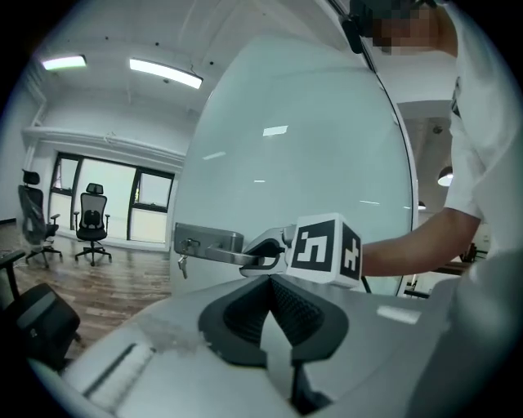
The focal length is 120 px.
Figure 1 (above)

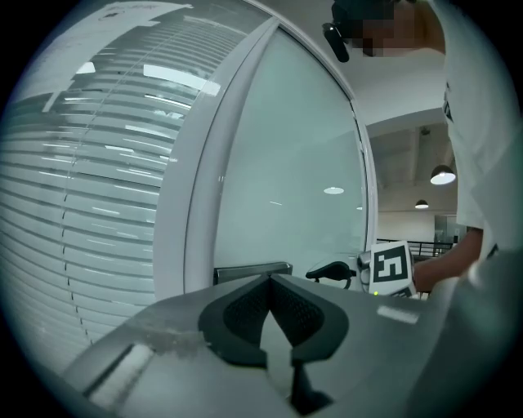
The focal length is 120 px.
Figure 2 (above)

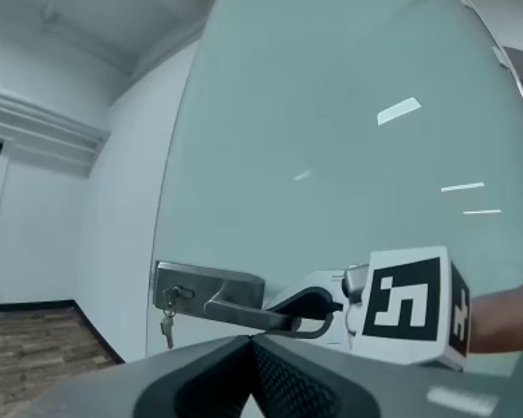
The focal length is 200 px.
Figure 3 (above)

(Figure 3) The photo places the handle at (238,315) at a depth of 0.199 m.
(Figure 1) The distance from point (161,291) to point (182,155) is 2.363 m.
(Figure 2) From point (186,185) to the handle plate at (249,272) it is 0.164 m.
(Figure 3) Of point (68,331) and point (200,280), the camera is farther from point (68,331).
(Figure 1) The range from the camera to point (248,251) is 0.232 m.
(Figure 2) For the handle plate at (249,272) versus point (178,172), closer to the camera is point (178,172).
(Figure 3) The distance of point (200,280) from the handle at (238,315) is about 0.088 m.
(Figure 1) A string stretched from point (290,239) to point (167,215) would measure 2.875 m.
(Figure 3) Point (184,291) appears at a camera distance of 0.253 m.
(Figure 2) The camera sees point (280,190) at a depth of 0.247 m.
